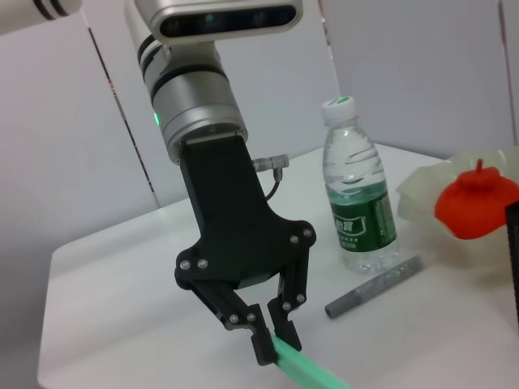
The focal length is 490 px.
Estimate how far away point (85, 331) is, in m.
0.548
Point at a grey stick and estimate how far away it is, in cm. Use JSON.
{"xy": [372, 287], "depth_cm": 46.0}
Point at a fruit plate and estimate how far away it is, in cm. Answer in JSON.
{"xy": [422, 190], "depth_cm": 54.9}
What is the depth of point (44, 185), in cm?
82.4
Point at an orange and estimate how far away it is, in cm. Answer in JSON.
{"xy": [478, 198], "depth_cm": 47.7}
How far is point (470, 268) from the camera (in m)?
0.466
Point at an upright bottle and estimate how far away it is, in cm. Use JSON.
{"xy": [356, 198], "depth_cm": 46.9}
